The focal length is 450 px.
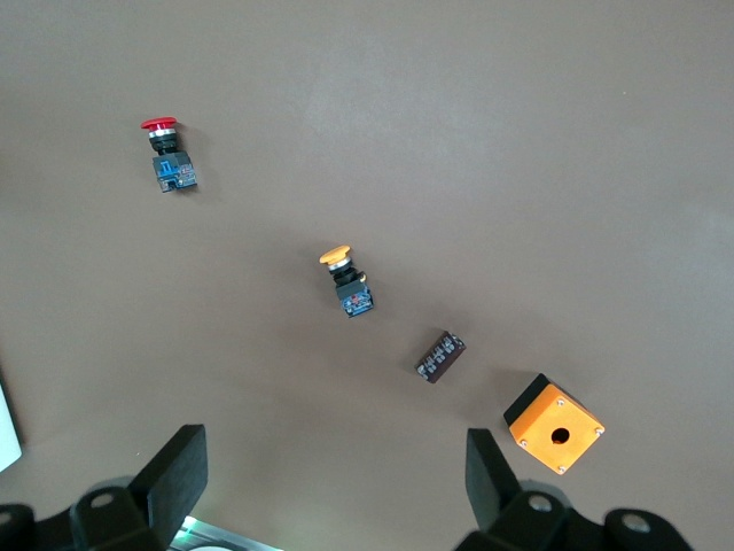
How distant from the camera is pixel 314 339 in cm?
56.4

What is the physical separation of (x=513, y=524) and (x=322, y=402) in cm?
50.5

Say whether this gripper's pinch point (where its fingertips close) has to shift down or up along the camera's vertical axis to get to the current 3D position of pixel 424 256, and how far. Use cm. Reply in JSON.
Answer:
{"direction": "up", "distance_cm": 8.5}

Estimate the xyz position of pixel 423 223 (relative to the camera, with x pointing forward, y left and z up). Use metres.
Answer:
(0.529, -0.064, 0.064)

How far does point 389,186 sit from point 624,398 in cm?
40.6

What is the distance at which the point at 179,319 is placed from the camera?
1.854ft

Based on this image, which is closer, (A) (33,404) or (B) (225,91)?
(B) (225,91)

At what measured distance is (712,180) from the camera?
50.8cm

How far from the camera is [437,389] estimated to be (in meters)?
0.573

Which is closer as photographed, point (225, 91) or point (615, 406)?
point (225, 91)

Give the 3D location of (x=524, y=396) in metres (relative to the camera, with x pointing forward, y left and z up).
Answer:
(0.564, -0.197, -0.152)

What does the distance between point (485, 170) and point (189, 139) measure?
34.7 centimetres

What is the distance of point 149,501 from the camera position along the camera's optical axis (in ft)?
0.369

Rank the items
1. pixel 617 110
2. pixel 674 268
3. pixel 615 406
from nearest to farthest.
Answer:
1. pixel 617 110
2. pixel 674 268
3. pixel 615 406

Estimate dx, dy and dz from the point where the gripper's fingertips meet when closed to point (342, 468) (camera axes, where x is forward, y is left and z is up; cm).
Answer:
(43.8, 2.7, -20.1)

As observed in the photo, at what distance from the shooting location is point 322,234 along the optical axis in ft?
1.759

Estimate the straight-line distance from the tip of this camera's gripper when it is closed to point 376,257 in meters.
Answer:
0.386

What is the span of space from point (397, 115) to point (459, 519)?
0.540 m

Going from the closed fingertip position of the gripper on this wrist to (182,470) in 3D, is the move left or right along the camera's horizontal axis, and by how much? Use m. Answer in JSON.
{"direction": "left", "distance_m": 0.045}

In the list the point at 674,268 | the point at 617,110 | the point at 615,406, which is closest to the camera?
the point at 617,110

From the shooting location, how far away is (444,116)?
0.503 m

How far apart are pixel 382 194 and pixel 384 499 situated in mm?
414

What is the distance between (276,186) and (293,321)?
6.61 inches

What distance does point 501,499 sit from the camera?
11.3cm

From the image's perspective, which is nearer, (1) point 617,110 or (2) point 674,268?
(1) point 617,110

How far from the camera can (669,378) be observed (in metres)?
0.559

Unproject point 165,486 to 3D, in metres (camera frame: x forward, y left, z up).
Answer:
(0.119, 0.055, -0.057)
